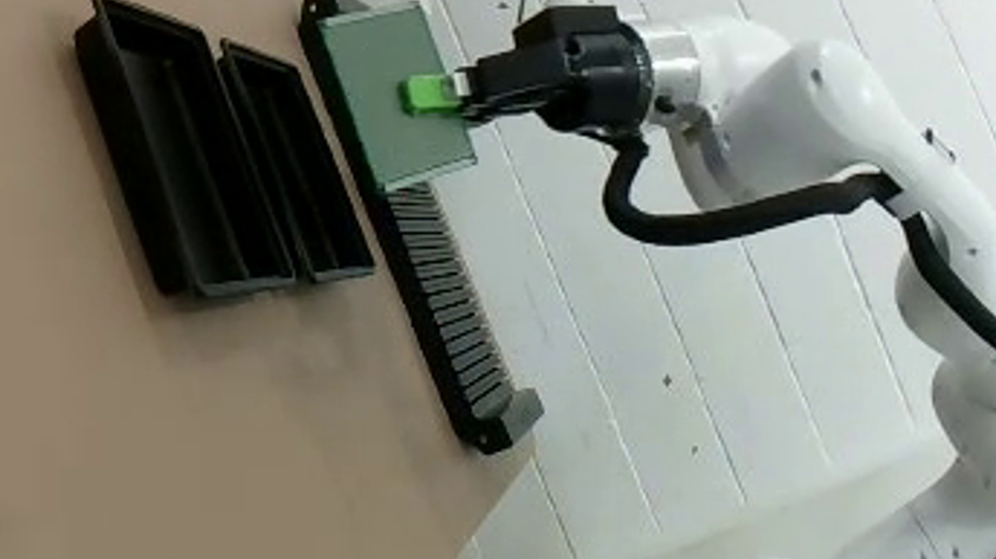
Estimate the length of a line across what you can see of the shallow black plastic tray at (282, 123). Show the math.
True size ≈ 18.6 cm
Edge pixels: (251, 49), (341, 276)
Apparent size = √((341 − 251)² + (276 − 49)²) = 244 px
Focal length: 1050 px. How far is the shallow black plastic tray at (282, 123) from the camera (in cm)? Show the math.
Depth = focal length × true size ÷ apparent size = 1050 × 18.6 ÷ 244 = 80.0 cm
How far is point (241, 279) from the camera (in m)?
0.621
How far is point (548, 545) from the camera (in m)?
2.167
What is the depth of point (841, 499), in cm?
201.7
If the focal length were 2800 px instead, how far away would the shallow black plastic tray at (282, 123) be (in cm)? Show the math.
Depth = focal length × true size ÷ apparent size = 2800 × 18.6 ÷ 244 = 213.4 cm
